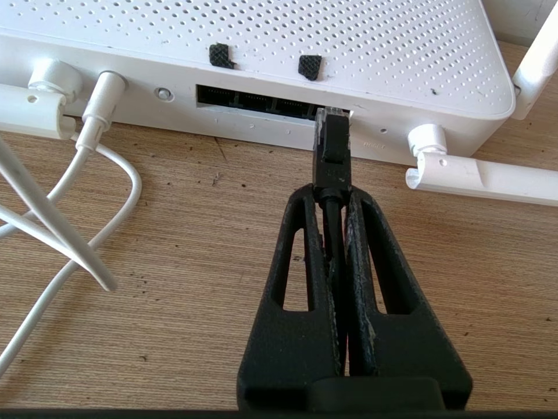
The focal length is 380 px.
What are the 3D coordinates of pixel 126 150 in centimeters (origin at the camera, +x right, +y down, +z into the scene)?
(-5.6, -2.2, 14.2)

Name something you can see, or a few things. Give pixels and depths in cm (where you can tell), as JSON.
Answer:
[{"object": "ethernet cable", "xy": [331, 145]}, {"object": "router", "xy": [390, 63], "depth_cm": 13.7}]

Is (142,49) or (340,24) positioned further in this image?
(340,24)

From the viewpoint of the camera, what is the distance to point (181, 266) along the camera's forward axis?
124 mm

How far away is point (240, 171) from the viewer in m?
0.145

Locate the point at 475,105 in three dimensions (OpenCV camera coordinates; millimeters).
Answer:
(71, -38, 134)

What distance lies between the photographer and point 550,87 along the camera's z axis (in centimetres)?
20.8

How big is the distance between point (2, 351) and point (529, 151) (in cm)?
22.0

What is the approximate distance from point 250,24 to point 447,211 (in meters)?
0.105

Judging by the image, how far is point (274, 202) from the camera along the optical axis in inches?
5.56

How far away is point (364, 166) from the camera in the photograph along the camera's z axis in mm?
155

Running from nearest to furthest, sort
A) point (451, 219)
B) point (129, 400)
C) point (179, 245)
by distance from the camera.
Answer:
point (129, 400)
point (179, 245)
point (451, 219)

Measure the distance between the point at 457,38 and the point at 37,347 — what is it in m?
0.182

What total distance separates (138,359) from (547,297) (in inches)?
5.80

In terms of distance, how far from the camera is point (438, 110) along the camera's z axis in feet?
0.425

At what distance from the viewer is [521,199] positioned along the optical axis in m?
0.137

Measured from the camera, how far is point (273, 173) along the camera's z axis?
147mm

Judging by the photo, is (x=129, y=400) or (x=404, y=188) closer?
(x=129, y=400)
